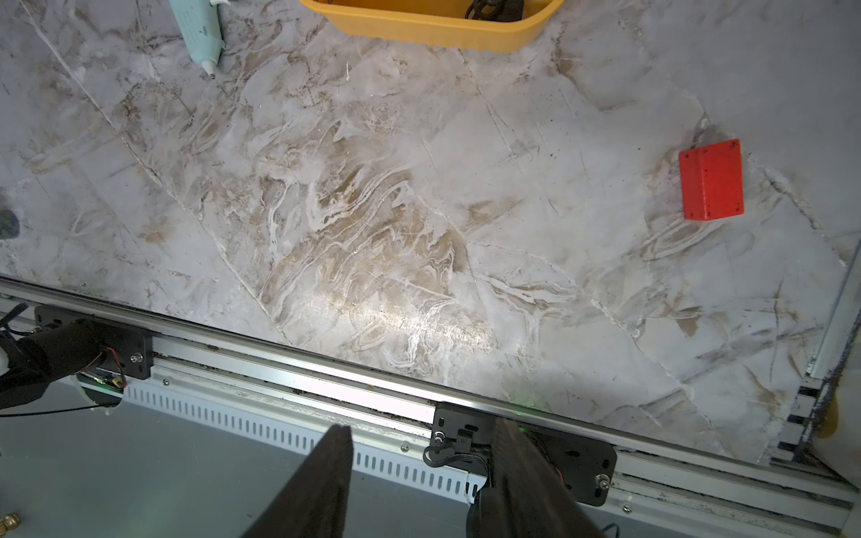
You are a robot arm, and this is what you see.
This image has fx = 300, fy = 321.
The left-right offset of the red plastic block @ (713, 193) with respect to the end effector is 9.4 in to the right.
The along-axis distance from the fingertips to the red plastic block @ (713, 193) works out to 7.5 in.
